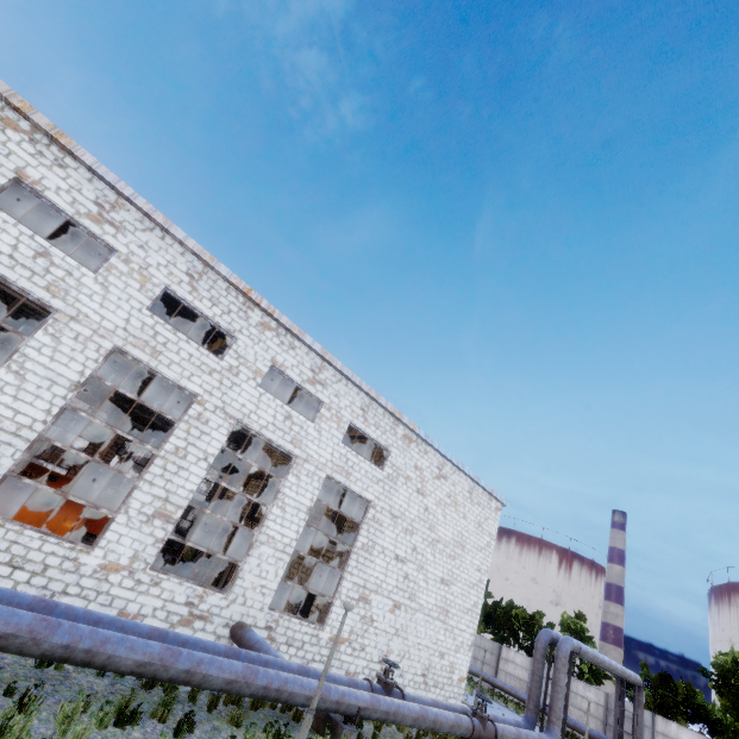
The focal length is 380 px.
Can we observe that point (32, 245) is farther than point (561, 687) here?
No

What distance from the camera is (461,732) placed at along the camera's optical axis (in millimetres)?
12971

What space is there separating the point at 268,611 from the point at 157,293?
11.7m

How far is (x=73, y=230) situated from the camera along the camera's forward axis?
15.1 m

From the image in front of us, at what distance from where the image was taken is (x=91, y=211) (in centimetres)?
1158

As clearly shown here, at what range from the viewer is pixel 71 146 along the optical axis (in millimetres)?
11241

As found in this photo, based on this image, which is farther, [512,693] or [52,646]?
[512,693]

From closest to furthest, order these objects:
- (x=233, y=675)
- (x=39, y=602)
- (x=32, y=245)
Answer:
1. (x=39, y=602)
2. (x=233, y=675)
3. (x=32, y=245)

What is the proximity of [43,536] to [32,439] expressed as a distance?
2.53 metres

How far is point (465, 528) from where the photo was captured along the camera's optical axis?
70.8ft

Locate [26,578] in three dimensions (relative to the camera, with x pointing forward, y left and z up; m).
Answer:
(9.68, 8.70, -5.32)

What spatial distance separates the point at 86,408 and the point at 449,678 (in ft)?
140

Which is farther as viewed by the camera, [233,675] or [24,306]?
[24,306]

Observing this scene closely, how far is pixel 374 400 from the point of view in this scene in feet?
59.4

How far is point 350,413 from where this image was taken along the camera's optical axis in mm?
17180

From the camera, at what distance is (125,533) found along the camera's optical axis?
11.2 m

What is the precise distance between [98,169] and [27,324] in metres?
18.8

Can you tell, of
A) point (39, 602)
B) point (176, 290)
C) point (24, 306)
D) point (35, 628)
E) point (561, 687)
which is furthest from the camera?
point (24, 306)

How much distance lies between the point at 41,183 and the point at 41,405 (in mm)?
6313

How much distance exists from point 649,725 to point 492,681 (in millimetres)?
10613

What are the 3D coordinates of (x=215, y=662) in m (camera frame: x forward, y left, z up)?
(8.38, 3.37, -6.43)

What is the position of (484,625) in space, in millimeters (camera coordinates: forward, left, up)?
(40869, -12330, -27446)

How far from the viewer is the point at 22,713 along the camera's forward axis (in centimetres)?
592
